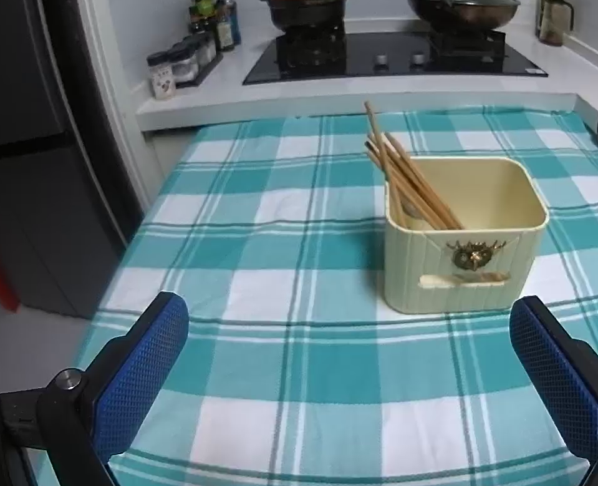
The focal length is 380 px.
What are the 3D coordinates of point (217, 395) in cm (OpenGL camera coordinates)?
(-8.5, -15.7, -36.8)

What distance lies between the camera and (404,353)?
14.78 inches

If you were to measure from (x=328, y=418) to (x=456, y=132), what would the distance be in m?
0.57

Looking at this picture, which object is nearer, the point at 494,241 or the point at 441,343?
the point at 494,241

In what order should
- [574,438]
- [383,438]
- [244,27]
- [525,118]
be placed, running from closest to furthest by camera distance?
[574,438] < [383,438] < [525,118] < [244,27]

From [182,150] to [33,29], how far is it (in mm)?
484

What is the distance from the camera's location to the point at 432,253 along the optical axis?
341mm

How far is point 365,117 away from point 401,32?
0.54m

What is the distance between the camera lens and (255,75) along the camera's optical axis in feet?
2.83

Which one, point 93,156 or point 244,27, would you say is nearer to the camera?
point 93,156

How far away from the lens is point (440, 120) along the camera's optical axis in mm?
711

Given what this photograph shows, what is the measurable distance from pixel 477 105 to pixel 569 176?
27.2 cm

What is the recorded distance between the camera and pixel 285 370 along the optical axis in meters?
0.38

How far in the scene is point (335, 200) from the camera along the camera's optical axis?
0.57 metres

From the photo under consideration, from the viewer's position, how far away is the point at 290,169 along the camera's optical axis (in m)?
0.65

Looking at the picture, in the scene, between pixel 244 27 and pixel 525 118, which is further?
pixel 244 27

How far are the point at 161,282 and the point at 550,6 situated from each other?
1320mm

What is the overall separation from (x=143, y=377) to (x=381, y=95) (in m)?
0.75

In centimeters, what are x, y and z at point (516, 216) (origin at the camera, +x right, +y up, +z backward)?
(25.0, 2.5, -39.6)

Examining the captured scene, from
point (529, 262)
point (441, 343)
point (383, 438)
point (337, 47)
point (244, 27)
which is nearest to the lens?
point (383, 438)

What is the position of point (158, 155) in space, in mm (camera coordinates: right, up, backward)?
(-353, 205, -893)

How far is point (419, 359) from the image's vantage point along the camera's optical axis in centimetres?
36.7

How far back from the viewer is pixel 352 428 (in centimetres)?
32.6
